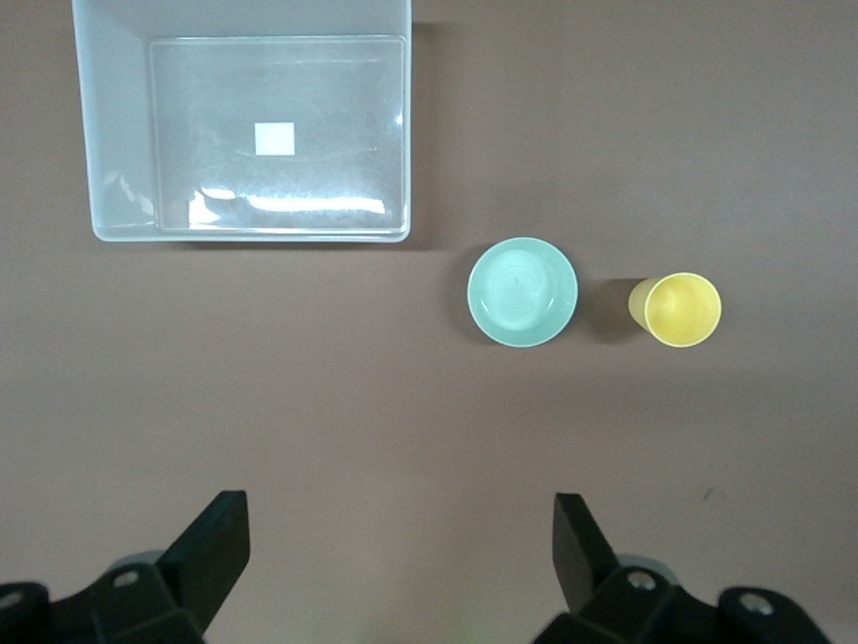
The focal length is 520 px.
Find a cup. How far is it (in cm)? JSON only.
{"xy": [677, 307], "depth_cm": 57.3}
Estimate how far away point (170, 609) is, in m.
0.090
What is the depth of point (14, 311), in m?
0.625
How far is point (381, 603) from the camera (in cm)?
66.2
